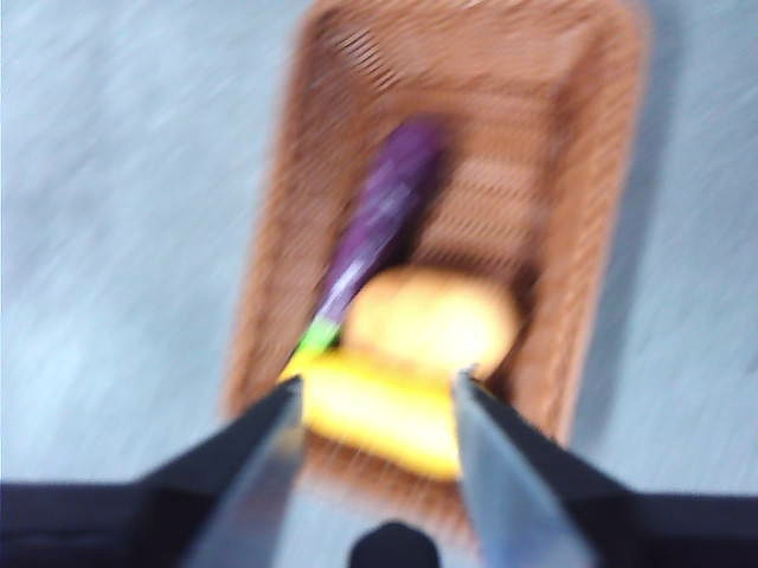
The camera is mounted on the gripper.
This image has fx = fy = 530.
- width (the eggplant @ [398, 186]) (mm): 33
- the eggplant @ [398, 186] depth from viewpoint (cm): 30
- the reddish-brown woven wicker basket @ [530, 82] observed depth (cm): 32
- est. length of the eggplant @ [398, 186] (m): 0.14
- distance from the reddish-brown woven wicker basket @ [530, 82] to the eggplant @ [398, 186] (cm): 11
